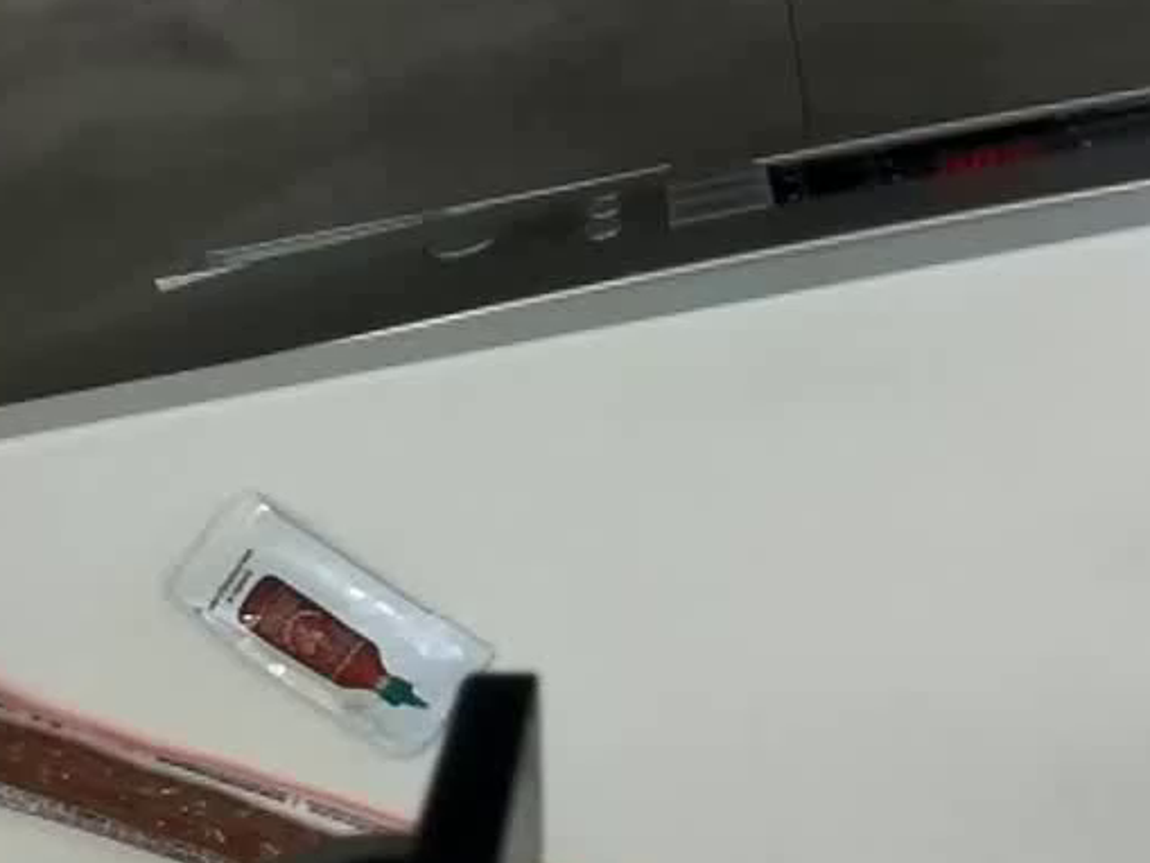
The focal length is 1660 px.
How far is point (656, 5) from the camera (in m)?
1.160
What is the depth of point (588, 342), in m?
0.387
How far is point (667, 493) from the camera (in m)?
0.400
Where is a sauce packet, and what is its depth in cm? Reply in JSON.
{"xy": [281, 597], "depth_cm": 40.4}
